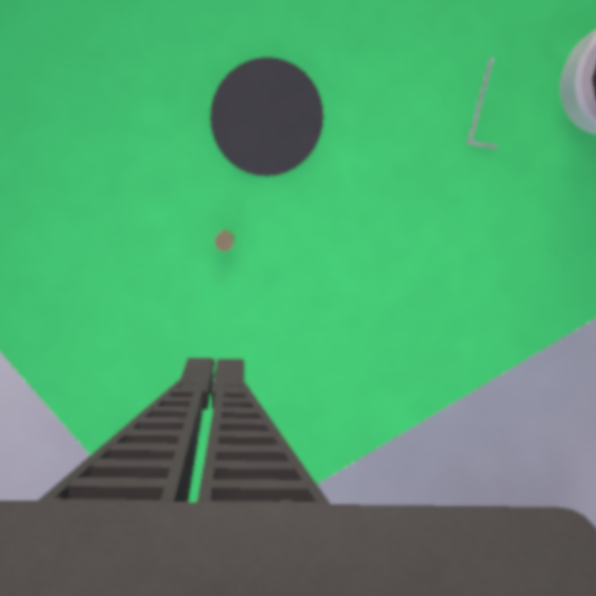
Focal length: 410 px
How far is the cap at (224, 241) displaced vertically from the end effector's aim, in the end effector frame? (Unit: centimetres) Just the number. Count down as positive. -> -2.0
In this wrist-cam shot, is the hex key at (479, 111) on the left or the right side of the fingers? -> right
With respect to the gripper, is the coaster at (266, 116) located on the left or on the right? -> right
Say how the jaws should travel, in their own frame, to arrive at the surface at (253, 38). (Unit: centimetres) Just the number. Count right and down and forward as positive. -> [1.8, -18.9, 23.1]
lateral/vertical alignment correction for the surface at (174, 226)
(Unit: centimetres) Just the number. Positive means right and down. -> [-5.5, -3.0]
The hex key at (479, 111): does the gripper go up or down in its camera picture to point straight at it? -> up
